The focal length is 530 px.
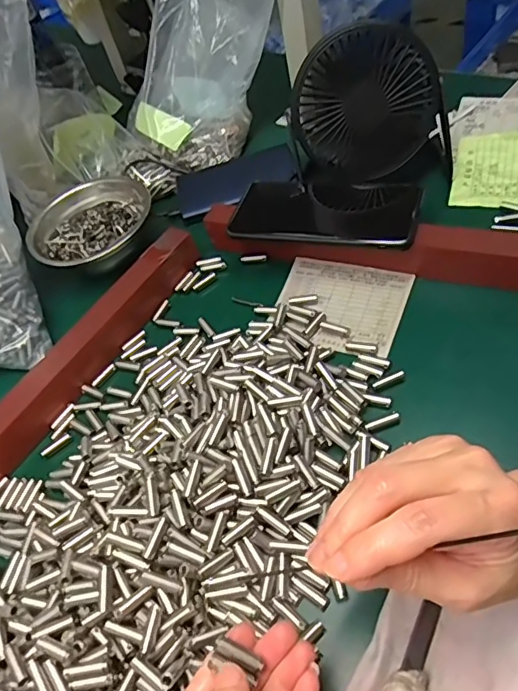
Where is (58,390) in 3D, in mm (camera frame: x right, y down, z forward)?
(-169, 38, 450)

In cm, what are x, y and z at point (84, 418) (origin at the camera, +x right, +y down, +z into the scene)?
(-14.3, 6.0, 43.7)

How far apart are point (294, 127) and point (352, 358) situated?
0.750 ft

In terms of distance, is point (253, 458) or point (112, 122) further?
point (112, 122)

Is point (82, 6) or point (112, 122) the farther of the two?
point (82, 6)

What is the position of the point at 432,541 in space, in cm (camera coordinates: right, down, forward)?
(6.2, 7.0, 18.9)

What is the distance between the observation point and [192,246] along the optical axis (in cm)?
50.3

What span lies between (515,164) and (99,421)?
434 mm

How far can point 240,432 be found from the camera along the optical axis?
0.358m

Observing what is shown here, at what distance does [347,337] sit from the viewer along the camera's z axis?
0.424 m

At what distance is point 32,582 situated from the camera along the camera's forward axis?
338 millimetres

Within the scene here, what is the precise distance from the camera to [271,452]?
0.349 metres

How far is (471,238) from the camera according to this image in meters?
0.403

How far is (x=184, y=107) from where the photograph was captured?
61.0cm

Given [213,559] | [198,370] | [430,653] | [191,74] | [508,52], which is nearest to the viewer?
[430,653]

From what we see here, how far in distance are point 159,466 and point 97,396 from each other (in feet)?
0.399

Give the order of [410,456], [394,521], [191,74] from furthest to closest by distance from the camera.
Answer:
[191,74] > [410,456] > [394,521]

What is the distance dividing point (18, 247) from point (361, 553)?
446 mm

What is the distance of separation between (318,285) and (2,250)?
286 mm

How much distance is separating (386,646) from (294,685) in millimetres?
60

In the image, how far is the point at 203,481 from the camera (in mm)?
342

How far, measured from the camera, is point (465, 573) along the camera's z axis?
8.33 inches

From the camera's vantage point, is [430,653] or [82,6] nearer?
[430,653]
